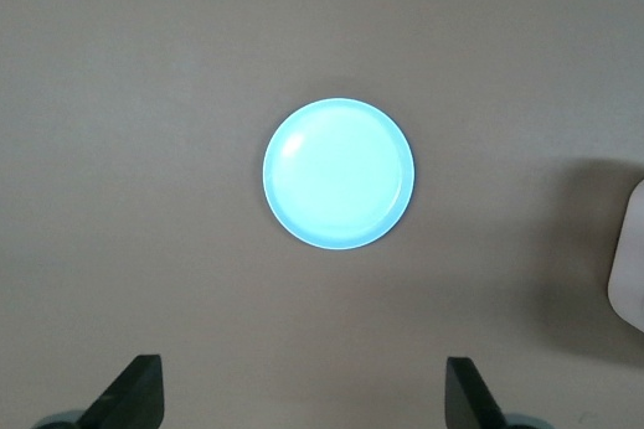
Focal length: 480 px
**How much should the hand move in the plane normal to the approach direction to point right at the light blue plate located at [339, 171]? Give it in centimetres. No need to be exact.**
2 cm right, 6 cm up

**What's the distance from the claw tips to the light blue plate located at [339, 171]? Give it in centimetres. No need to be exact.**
45 cm

